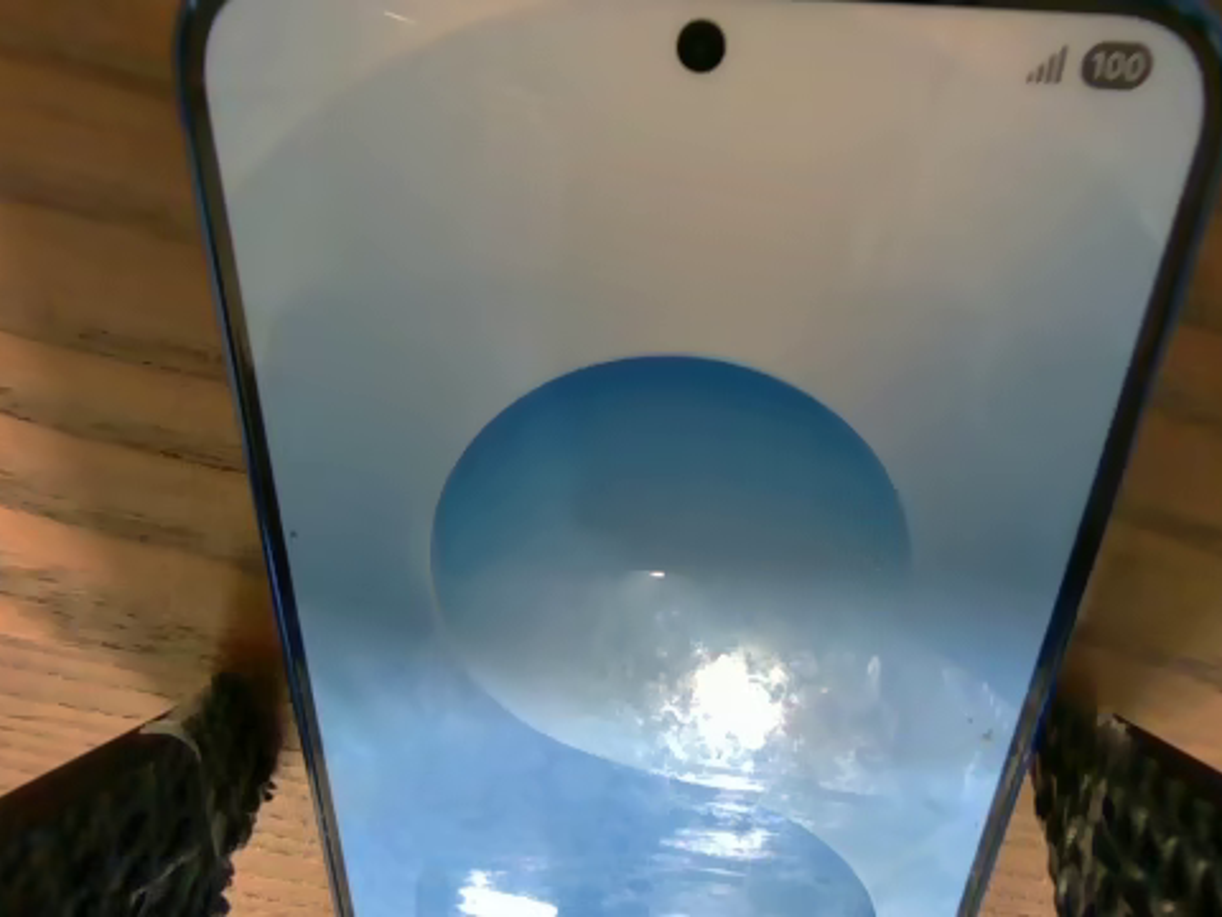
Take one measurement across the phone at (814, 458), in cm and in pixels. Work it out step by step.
True span: about 7.5 cm
Edges: (250, 458), (1123, 458)
Span in the image = 1123 - 250 = 873 px
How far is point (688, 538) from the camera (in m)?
0.074
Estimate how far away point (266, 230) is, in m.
0.063
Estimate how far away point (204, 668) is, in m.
0.093
